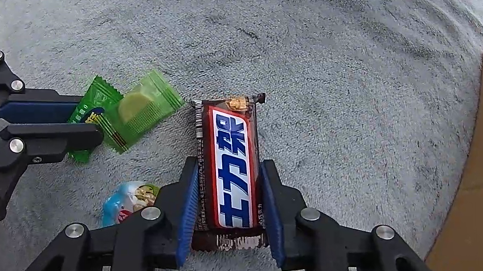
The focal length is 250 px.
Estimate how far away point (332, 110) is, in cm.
13.3
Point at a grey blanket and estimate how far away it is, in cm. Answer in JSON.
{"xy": [363, 28], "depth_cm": 14.9}
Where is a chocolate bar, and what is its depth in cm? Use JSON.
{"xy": [231, 221], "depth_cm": 9.7}
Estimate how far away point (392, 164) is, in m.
0.123
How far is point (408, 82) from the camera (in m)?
0.138
